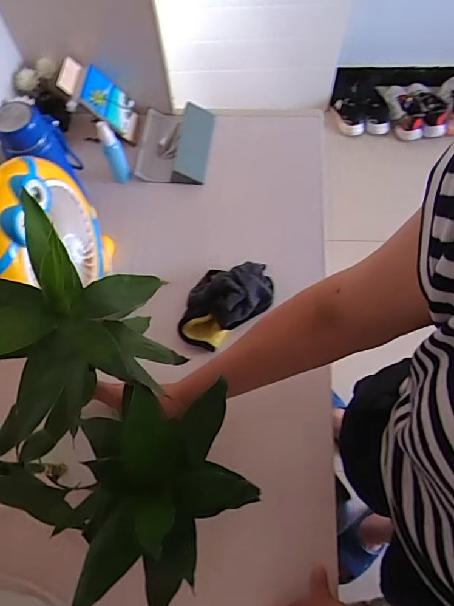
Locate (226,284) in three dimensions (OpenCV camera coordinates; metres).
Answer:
(-0.001, -0.028, 0.670)

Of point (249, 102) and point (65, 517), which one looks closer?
point (65, 517)

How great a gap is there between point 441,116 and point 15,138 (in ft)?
5.538

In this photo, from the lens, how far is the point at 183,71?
1.736 m

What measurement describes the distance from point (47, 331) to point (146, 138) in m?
0.614

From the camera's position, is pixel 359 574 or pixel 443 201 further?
pixel 359 574

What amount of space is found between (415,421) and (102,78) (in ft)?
2.505

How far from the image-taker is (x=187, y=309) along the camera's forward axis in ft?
2.289

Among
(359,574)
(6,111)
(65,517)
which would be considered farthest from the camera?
(359,574)

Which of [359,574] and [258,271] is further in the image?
[359,574]

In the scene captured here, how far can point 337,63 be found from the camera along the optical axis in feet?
6.027

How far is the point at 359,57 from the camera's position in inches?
71.34

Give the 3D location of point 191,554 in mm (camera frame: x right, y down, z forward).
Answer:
(-24, 172, 309)

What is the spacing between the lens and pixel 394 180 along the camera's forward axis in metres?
1.800

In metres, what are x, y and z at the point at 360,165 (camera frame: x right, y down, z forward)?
(0.525, -0.542, 1.776)

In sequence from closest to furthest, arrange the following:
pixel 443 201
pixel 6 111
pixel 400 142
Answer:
pixel 443 201 < pixel 6 111 < pixel 400 142

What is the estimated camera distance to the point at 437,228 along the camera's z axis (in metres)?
0.293

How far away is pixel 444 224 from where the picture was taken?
285 mm

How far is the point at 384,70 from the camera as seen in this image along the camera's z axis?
6.153 ft

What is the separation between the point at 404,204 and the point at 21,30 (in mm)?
1524

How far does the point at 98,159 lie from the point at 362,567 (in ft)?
3.789

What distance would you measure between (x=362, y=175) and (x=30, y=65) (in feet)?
4.356

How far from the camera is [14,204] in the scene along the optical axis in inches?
19.61
